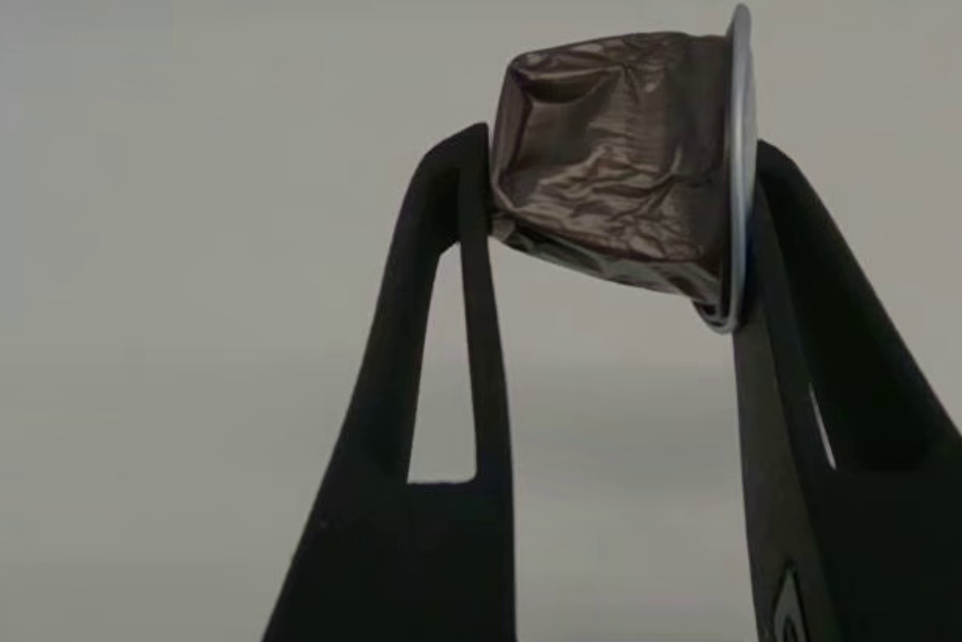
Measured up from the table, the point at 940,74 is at 0.0 cm.
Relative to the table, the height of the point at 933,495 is 14.9 cm.
